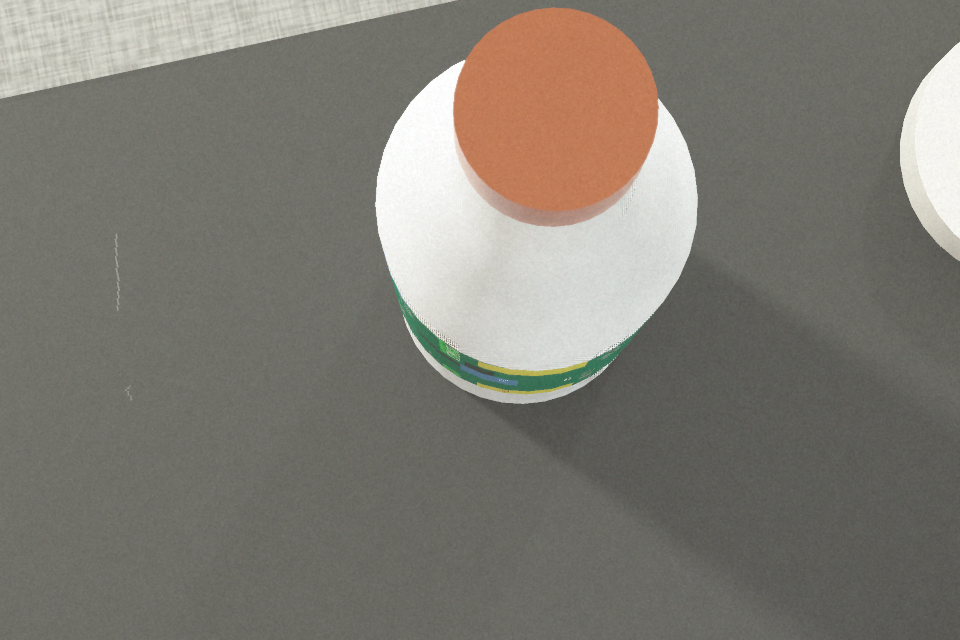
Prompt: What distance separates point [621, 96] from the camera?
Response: 331 mm

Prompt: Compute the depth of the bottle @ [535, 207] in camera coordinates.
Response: 329 mm

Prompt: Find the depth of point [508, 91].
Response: 331 mm

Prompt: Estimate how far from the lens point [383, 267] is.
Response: 561 mm

